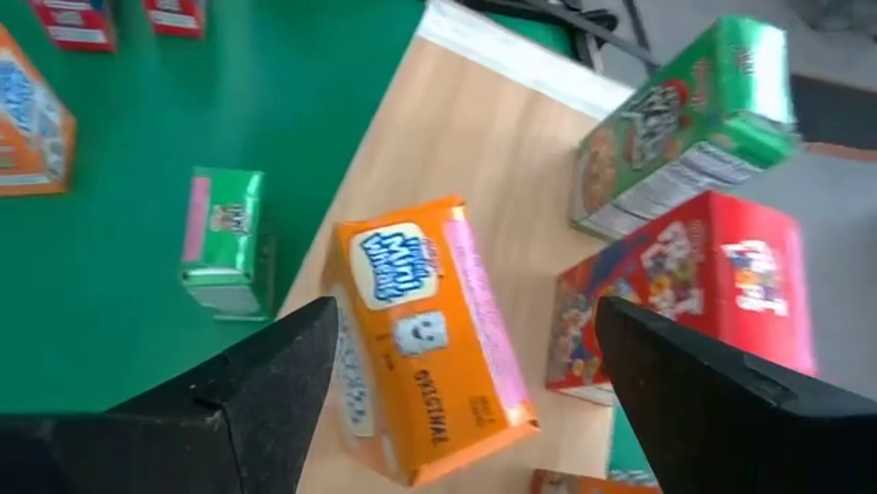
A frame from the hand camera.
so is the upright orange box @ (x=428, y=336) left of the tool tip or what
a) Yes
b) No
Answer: a) Yes
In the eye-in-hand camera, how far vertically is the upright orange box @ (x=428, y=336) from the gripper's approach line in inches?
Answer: down 0.3 inches
